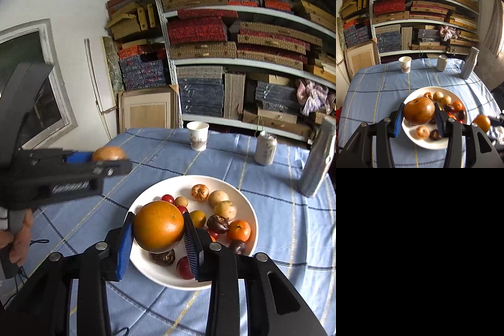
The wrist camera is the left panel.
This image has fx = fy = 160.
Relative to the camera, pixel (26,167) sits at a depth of 7.5 cm.
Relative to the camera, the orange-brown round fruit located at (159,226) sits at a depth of 9.5 cm.
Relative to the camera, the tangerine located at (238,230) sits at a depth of 23.6 cm.
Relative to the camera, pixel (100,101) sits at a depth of 138.8 cm.
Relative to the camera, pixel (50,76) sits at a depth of 90.7 cm.
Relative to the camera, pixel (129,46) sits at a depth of 125.1 cm.
